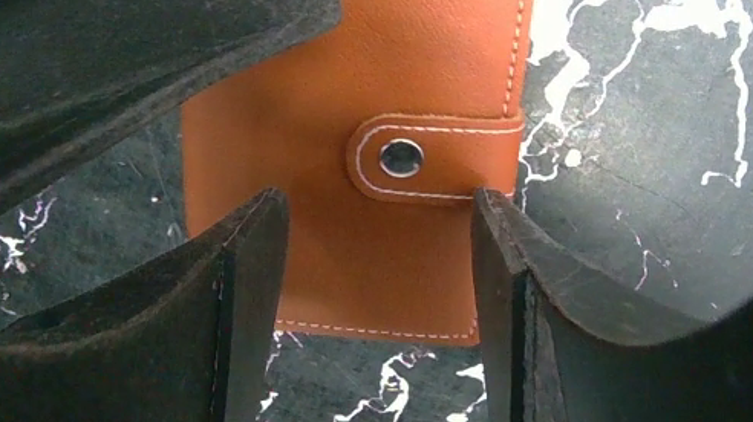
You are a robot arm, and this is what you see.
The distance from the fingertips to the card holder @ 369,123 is 1.9 centimeters.
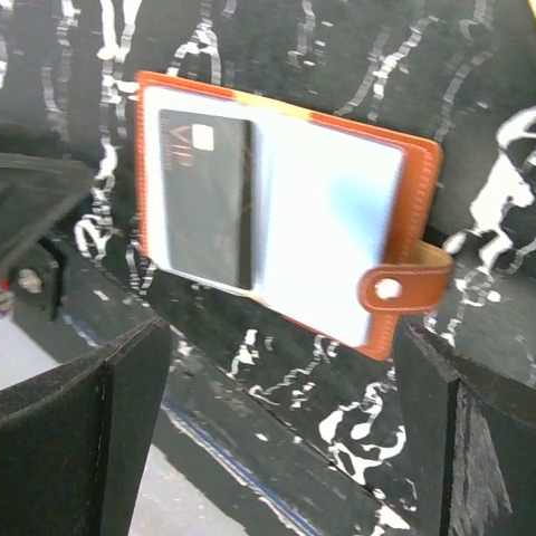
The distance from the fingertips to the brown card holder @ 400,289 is 5.9 centimeters.
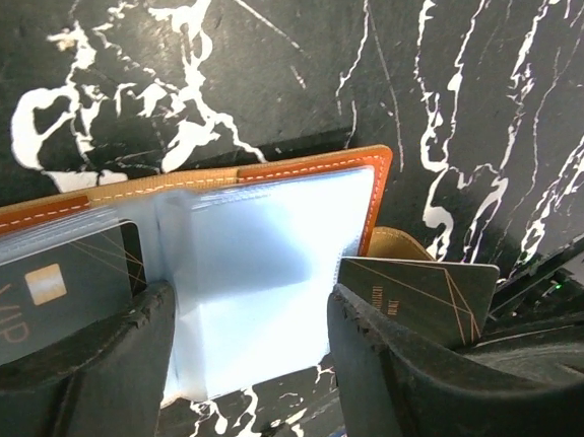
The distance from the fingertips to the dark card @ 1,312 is 7.3 centimeters.
